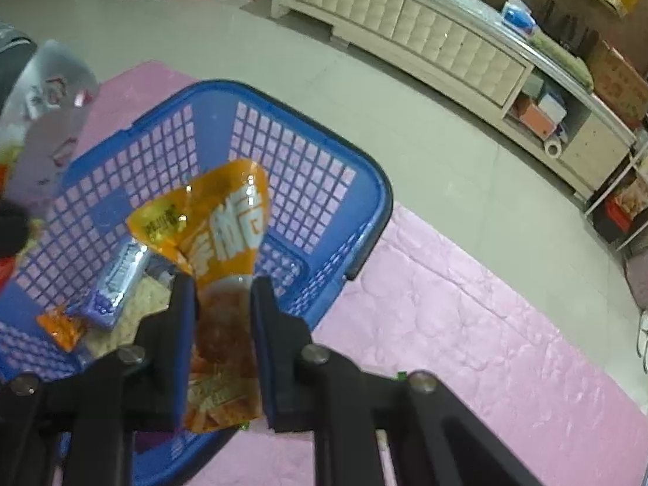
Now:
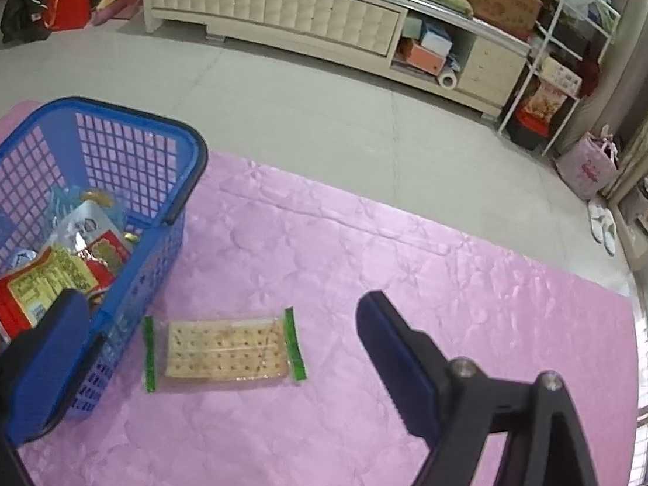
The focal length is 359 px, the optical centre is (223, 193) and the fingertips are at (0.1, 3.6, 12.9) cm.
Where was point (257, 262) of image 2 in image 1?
[379, 312]
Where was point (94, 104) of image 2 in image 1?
[266, 100]
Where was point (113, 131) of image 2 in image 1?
[280, 137]
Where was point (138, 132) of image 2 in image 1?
[312, 148]
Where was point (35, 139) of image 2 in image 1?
[182, 118]
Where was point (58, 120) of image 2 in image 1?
[215, 103]
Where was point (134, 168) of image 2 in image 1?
[290, 183]
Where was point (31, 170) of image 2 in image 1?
[168, 152]
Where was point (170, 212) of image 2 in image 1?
[354, 265]
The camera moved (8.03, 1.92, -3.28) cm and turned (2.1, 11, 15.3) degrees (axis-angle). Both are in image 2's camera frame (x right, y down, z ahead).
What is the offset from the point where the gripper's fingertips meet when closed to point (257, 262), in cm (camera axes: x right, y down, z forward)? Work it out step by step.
In image 1: (379, 312)
Lens distortion: too large to triangulate
Estimated depth ≈ 35.3 cm
Right of the camera = (x - centre x) * depth / focal length = (257 - 223) * 35.3 / 359 = 3.3 cm
Down from the camera = (y - centre y) * depth / focal length = (262 - 193) * 35.3 / 359 = 6.8 cm
From the fingertips = (right, down, depth) - fingertips = (3.3, 6.8, 35.3) - (0.1, 3.6, 12.9) = (3.2, 3.2, 22.4) cm
Between the fingers? no
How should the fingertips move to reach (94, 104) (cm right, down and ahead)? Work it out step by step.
In image 1: (266, 100)
Lens distortion: too large to triangulate
Estimated depth ≈ 30.2 cm
Right of the camera ≈ -11.6 cm
Down from the camera ≈ -8.0 cm
From the fingertips = (right, down, depth) - fingertips = (-11.6, -8.0, 30.2) - (0.1, 3.6, 12.9) = (-11.7, -11.6, 17.3) cm
Between the fingers? no
